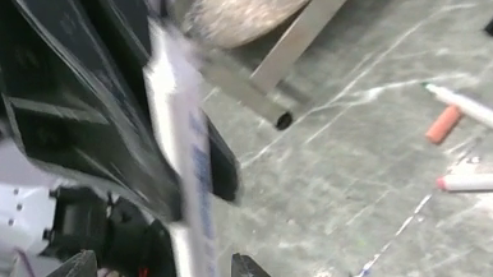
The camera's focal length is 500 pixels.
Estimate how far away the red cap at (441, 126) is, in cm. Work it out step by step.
Physical size: about 3.3 cm
Edge pixels: (431, 140), (456, 108)
Apparent size = sqrt((456 - 431)^2 + (140 - 108)^2) = 41 px
Depth = focal length * physical size / apparent size = 500 * 3.3 / 41 = 40.2 cm
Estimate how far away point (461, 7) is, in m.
0.44
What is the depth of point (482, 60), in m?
0.41
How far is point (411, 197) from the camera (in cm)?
42.1
